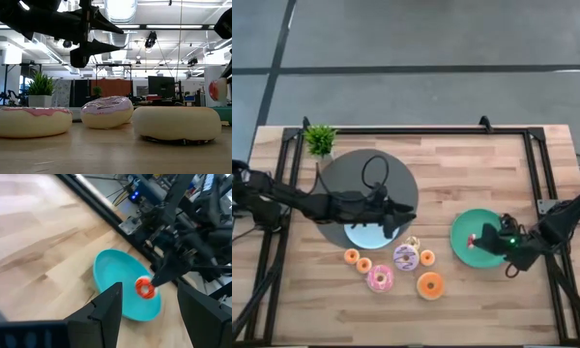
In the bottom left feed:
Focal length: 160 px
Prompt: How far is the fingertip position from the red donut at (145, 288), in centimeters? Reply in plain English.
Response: The distance separating the red donut at (145, 288) from the fingertips is 21.9 centimeters.

